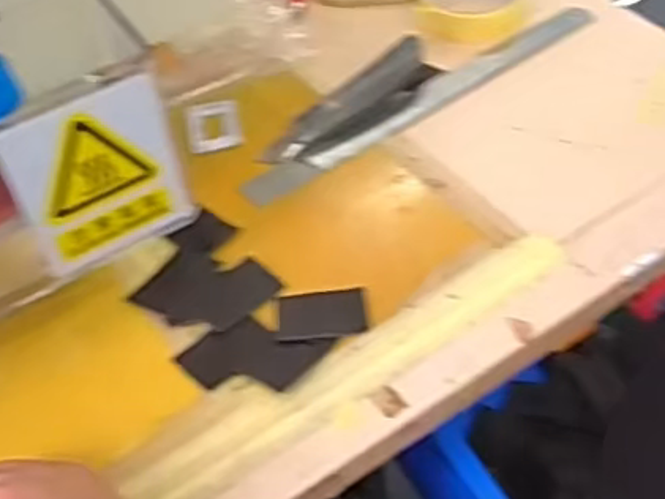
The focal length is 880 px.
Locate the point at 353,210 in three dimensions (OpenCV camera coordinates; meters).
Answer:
(0.014, -0.026, 0.583)

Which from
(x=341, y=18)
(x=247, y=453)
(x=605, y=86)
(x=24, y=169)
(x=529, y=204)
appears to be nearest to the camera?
(x=24, y=169)

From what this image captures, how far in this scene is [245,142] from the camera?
2.108 feet

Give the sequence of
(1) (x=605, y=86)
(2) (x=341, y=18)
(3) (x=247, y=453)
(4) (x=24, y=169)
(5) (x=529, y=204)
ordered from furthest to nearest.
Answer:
(2) (x=341, y=18)
(1) (x=605, y=86)
(5) (x=529, y=204)
(3) (x=247, y=453)
(4) (x=24, y=169)

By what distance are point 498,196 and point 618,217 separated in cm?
8.0

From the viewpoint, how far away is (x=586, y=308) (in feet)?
1.727

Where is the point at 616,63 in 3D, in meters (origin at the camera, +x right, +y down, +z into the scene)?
(0.216, -0.141, 0.662)

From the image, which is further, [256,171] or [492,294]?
[256,171]

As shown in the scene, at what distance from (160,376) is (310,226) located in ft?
0.463

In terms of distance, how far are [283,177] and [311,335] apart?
5.41 inches

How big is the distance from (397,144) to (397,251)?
10.2cm

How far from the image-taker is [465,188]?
0.597 m

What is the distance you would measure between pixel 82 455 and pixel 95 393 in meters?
0.039

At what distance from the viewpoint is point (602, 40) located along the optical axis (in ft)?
2.229

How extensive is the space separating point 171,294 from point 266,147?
14.6 centimetres

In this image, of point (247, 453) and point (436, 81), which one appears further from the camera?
point (436, 81)

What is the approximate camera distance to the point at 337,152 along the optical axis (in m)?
0.628

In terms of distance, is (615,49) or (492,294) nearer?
(492,294)

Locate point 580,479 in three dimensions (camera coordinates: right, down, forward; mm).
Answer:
(201, 186, 699)

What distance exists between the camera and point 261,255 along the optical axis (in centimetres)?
56.2

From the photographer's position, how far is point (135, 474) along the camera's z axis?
464mm

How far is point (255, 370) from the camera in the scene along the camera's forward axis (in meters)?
0.505

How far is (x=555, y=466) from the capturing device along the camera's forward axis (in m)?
0.714
